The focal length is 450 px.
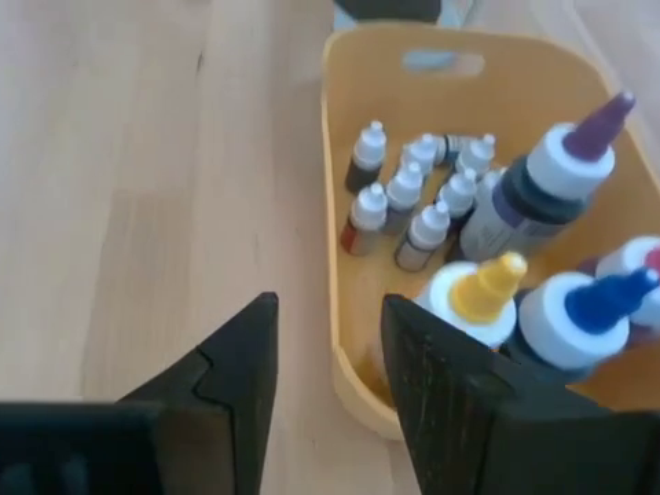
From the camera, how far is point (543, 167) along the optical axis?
17.8cm

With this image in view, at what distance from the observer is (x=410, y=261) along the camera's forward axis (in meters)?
0.240

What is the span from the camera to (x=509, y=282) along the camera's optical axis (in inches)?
4.71

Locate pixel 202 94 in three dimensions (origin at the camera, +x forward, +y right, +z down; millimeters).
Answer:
(302, -88, -106)

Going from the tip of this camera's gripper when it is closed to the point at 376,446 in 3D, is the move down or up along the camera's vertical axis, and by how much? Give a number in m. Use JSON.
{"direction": "down", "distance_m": 0.070}

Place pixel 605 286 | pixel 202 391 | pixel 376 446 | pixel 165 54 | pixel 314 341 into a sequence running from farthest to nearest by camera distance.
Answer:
pixel 165 54 > pixel 314 341 > pixel 376 446 > pixel 605 286 > pixel 202 391

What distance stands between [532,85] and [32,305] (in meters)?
0.290

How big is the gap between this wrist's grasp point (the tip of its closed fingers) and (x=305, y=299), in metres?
0.124

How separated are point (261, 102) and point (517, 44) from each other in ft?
0.523

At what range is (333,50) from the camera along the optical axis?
8.85 inches

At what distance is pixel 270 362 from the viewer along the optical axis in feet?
0.262

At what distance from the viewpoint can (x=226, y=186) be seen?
0.263 metres

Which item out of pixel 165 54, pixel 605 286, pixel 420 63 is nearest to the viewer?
pixel 605 286

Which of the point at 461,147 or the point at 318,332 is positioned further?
the point at 461,147

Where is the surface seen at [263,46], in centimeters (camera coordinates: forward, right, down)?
(34.0, -5.2, -15.5)

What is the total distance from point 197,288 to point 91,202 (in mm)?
83

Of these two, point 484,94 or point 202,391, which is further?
point 484,94

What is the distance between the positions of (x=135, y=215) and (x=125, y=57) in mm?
143

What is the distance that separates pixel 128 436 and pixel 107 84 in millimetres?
322

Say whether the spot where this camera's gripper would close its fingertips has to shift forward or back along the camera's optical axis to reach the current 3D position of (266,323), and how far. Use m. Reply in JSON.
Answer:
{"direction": "back", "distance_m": 0.024}

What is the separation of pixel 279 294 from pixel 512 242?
11.4cm

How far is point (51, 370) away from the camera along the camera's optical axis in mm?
192

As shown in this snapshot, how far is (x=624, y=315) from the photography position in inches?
5.12

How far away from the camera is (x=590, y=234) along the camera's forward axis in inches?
9.17

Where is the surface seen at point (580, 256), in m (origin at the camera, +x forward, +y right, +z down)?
(0.239, 0.128, 0.005)

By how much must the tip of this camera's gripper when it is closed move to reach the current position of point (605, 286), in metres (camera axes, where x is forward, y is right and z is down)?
(0.020, 0.075, -0.008)

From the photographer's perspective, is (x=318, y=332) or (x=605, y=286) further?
(x=318, y=332)
